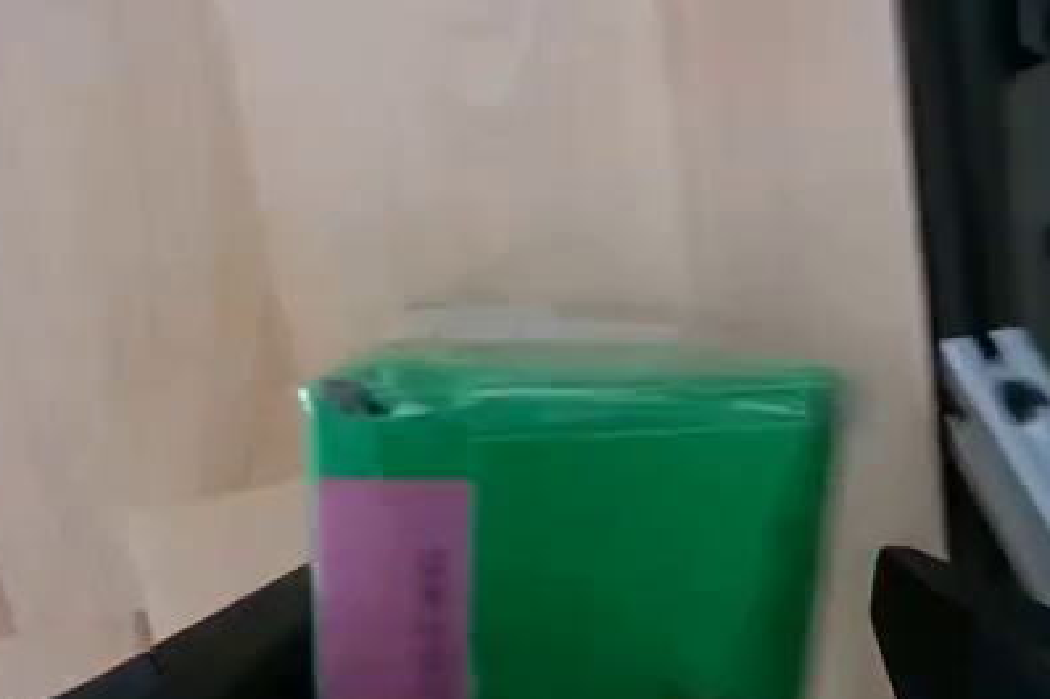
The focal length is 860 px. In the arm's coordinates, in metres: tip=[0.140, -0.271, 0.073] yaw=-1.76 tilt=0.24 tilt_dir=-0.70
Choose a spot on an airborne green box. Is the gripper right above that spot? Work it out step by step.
Airborne green box: at (571, 489)
Spot straight below the gripper: (635, 589)
Gap right in the image ~ -0.012 m
Gap up in the image ~ 0.018 m
Image right, in the arm's axes = (cos(yaw), sin(yaw)) = (cos(-1.76), sin(-1.76)) = (-0.188, -0.982)
Image up, in the arm's axes = (-sin(yaw), cos(yaw)) = (0.982, -0.188)
Move = gap right * image right + gap up * image up = -0.012 * (-0.188, -0.982) + 0.018 * (0.982, -0.188) = (0.020, 0.008) m
Goal = tip + move = (0.140, -0.271) + (0.020, 0.008) = (0.160, -0.263) m
Length of the move = sqrt(0.020**2 + 0.008**2) = 0.022 m
Lined up (within 0.02 m)? 0.022 >= 0.02, so no
